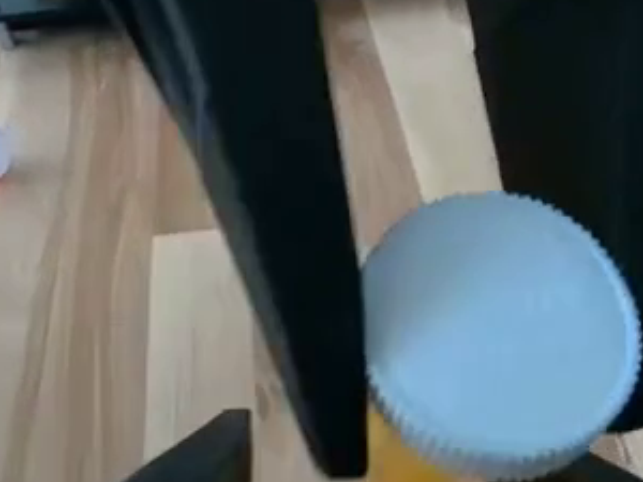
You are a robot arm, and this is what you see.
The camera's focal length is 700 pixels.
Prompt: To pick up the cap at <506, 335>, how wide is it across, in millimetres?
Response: About 26 millimetres

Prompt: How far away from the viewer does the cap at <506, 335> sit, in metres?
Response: About 0.067 metres

